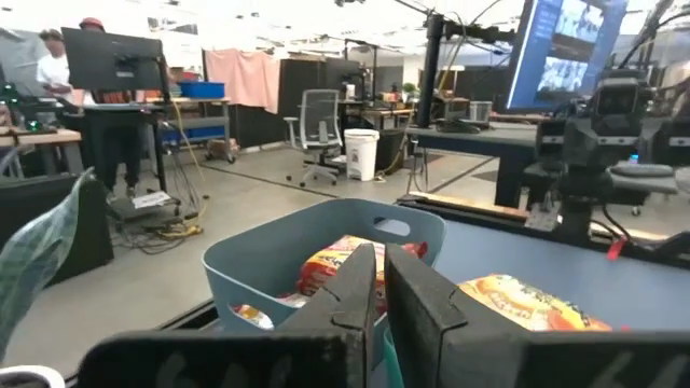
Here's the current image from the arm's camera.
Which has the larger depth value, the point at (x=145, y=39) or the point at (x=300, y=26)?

point at (x=300, y=26)

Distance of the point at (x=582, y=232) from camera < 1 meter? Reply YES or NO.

YES

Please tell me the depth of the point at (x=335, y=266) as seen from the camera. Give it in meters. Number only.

0.41

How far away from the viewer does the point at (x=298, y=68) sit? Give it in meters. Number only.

5.47

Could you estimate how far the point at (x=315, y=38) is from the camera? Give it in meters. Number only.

5.58

